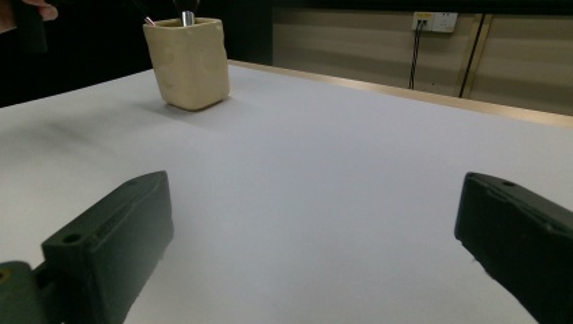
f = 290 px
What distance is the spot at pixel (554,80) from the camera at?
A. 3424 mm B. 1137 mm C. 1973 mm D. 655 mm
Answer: B
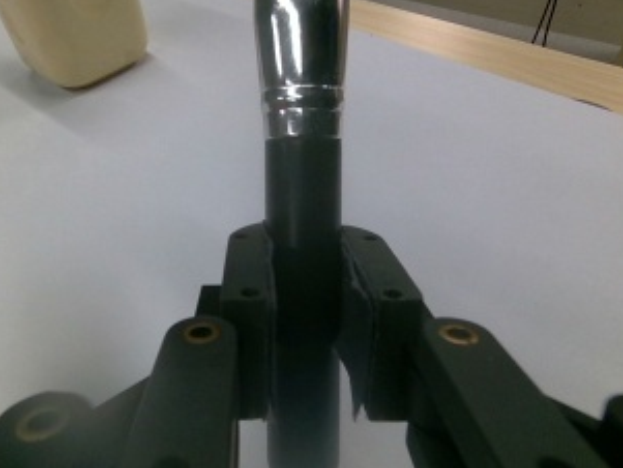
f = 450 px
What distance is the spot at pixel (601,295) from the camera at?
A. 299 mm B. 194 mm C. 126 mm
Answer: B
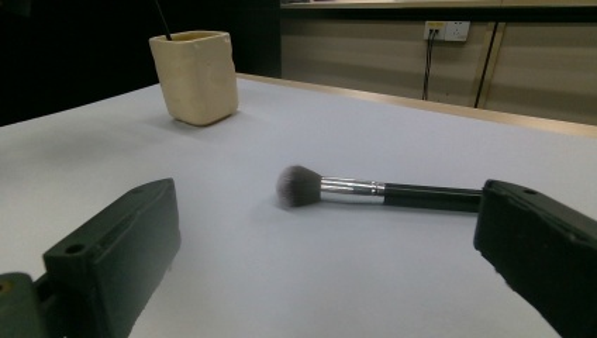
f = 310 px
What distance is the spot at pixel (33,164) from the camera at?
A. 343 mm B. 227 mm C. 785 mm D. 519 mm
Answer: A
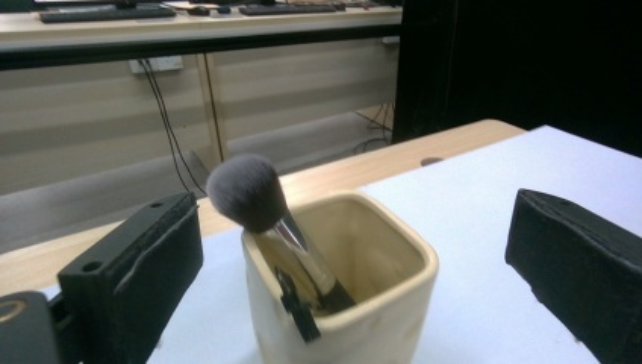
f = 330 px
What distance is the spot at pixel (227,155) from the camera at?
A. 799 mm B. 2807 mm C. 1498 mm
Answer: C
